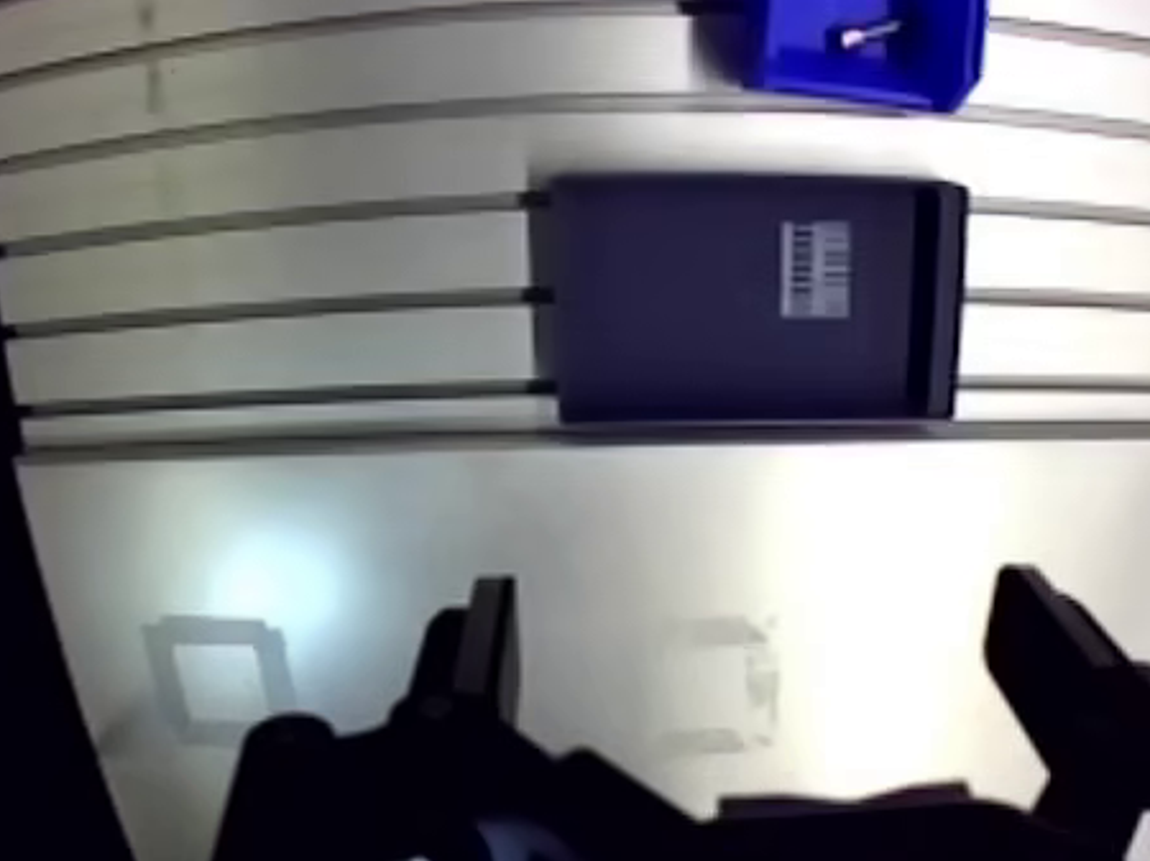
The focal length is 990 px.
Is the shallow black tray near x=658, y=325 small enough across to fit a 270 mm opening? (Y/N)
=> Y.
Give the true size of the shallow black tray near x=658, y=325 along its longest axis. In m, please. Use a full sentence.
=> The real-world length of the shallow black tray near x=658, y=325 comes to approximately 0.226 m.
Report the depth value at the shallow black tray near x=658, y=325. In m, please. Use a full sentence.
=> Looking through the camera, the shallow black tray near x=658, y=325 is about 0.503 m away.
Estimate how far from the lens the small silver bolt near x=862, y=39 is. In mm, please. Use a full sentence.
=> The distance from the camera to the small silver bolt near x=862, y=39 is 442 mm.
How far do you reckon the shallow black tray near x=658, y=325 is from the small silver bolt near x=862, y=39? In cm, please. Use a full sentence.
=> Between the shallow black tray near x=658, y=325 and the small silver bolt near x=862, y=39, the distance is 18.4 cm.
